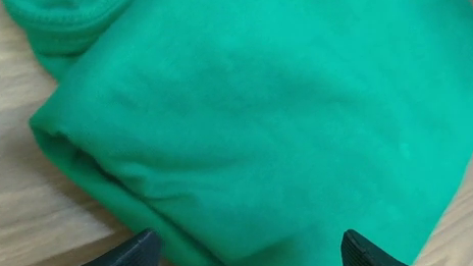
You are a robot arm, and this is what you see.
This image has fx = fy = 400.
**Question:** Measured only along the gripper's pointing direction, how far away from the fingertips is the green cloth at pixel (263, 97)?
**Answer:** approx. 1.9 in

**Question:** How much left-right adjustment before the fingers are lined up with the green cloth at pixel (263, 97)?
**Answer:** 0.2 in to the right

